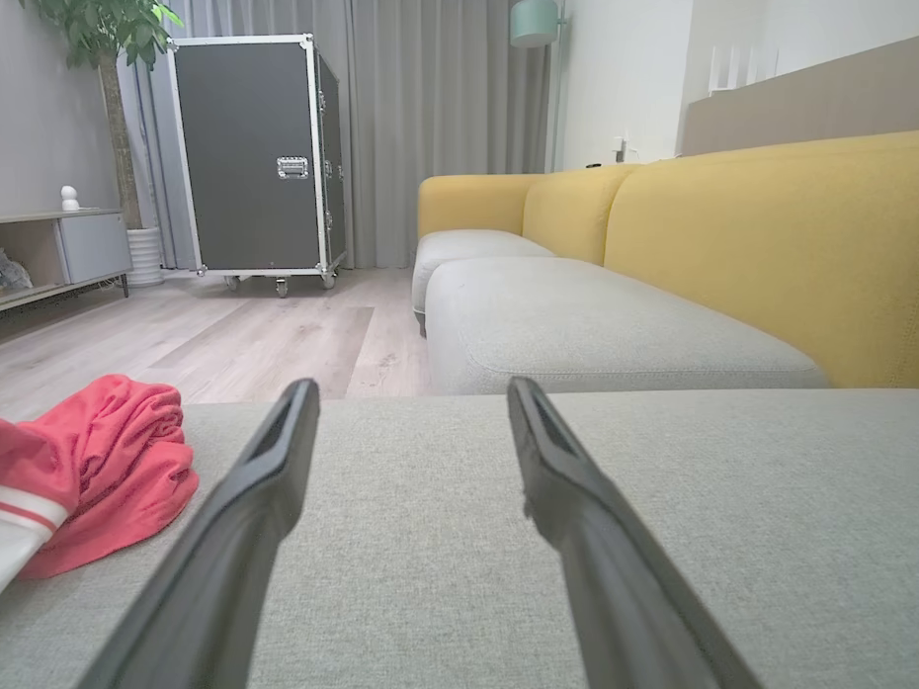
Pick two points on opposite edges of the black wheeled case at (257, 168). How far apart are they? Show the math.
Physical size ≈ 118.1 cm
Edges: (252, 36), (262, 277)
Size in the image = √((262 - 252)² + (277 - 36)²) = 241 px
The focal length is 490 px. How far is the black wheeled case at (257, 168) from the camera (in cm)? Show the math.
Depth = focal length × physical size / size in the image = 490 × 118.1 / 241 = 240.1 cm
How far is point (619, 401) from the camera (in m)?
0.487
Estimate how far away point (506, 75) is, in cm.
341.0
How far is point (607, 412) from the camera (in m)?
0.452
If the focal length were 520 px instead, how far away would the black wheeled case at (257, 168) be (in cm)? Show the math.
Depth = focal length × physical size / size in the image = 520 × 118.1 / 241 = 254.8 cm
